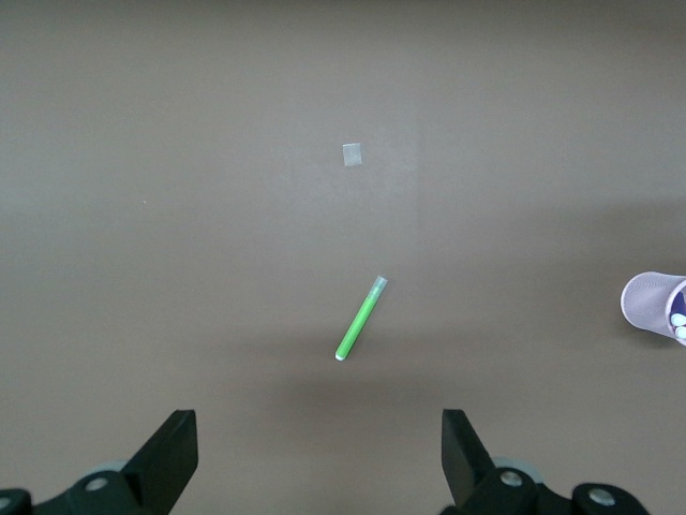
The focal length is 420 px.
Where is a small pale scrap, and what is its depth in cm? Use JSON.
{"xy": [351, 149], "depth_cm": 57.3}
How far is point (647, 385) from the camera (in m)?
0.58
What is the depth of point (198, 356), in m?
0.60
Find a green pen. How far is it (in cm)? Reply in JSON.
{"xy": [368, 306], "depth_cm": 57.8}
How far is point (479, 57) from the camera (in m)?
0.56
